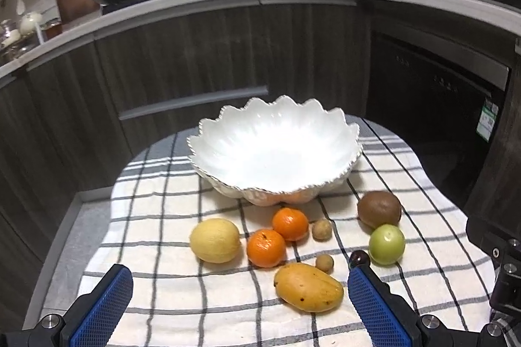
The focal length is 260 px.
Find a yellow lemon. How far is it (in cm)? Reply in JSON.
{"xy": [216, 241], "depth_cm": 29.2}
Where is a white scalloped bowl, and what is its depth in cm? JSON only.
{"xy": [273, 149], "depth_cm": 48.4}
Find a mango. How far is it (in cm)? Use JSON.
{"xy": [309, 287], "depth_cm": 24.5}
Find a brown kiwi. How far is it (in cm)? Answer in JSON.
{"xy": [379, 208], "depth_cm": 29.8}
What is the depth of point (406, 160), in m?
0.430
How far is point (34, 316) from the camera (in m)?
0.679
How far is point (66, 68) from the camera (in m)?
0.754
